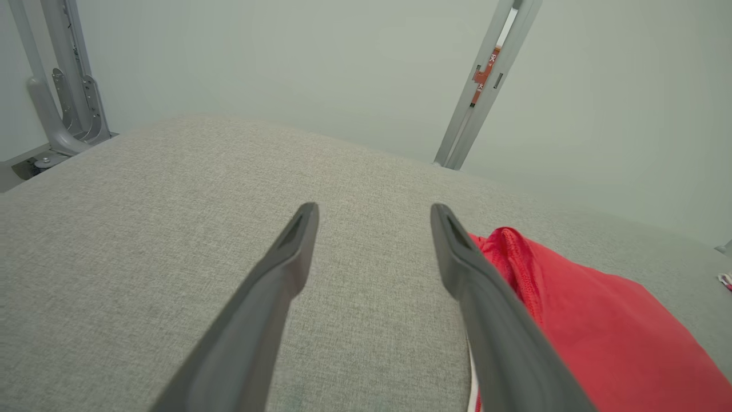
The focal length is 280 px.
### hey which is further back, the point at (282, 185) or the garment at (595, 338)
The point at (282, 185).

### Need to know if the point at (230, 197) is further from the camera than the point at (585, 321).
Yep.

### Find which of the point at (532, 167) and the point at (238, 185) lies farther from the camera.
The point at (532, 167).

